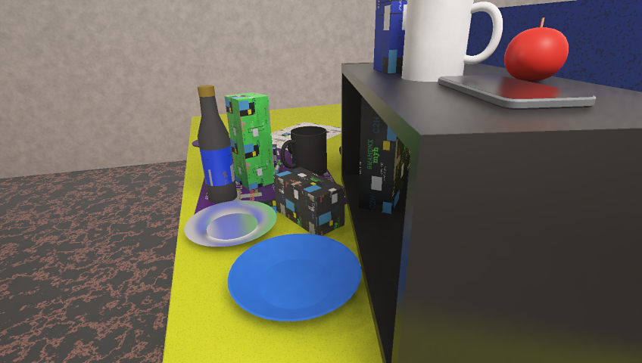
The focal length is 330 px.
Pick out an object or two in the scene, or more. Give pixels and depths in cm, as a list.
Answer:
- mug (443, 38): 39.3 cm
- box (380, 163): 57.6 cm
- plate (294, 277): 47.4 cm

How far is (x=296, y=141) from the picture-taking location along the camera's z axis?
30.72 inches

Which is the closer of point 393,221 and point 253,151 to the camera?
point 393,221

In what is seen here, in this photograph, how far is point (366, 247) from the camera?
0.51 m

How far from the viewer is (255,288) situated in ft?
1.48

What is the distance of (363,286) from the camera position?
458mm

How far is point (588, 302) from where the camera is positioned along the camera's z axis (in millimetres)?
263

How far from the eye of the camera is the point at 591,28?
32.83 inches

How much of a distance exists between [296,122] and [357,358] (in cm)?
106.0

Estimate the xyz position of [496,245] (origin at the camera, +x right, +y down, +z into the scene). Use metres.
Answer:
(0.125, 0.046, 0.238)

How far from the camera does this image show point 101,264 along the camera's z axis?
1783 mm

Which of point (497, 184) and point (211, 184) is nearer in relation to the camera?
point (497, 184)

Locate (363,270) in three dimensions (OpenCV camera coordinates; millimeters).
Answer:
(60, 125, 471)

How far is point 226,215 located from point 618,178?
56.4 centimetres

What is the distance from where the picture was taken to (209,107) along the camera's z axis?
62.4 cm

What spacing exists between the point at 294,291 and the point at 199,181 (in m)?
0.46

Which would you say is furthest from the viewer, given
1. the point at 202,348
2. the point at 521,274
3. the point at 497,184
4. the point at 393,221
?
the point at 393,221

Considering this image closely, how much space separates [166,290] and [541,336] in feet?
5.40
